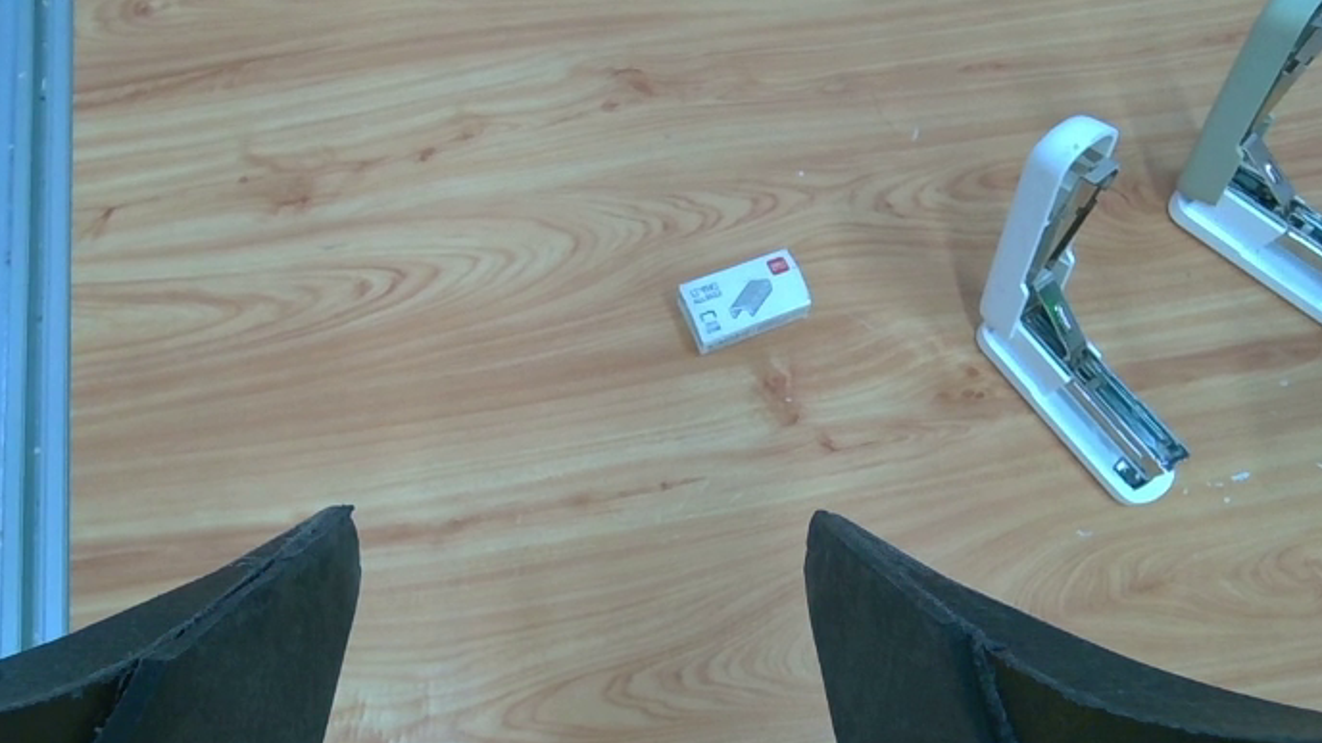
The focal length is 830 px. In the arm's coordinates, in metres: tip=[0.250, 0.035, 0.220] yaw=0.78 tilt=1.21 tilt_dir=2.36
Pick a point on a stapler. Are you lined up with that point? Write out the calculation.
Stapler: pixel (1038, 350)
Where the gripper would land, going straight down: (599, 626)
Offset right in the picture ≈ 0.191 m
Offset up in the picture ≈ 0.115 m
Picture right, in the arm's axes = (cos(yaw), sin(yaw)) = (cos(0.78), sin(0.78)) = (0.711, 0.703)
Picture up, in the arm's axes = (-sin(yaw), cos(yaw)) = (-0.703, 0.711)
Move = offset right × picture right + offset up × picture up = 0.191 × (0.711, 0.703) + 0.115 × (-0.703, 0.711) = (0.055, 0.216) m
Target = tip + move = (0.250, 0.035) + (0.055, 0.216) = (0.305, 0.251) m
Distance to move = √(0.055² + 0.216²) = 0.223 m
Lined up (within 0.02 m)? 0.223 ≥ 0.02, so no
